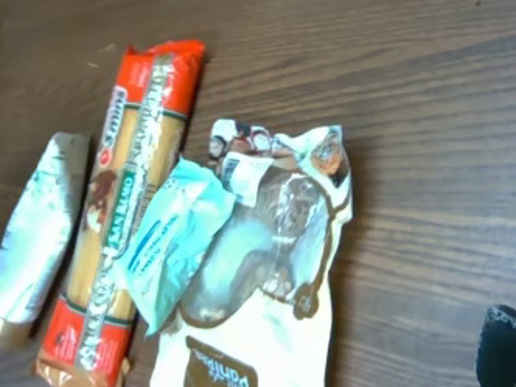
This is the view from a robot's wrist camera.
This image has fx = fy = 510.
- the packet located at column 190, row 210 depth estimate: 38 centimeters
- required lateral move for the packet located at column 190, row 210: left
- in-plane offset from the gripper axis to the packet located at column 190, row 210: left by 3 centimeters; down by 13 centimeters
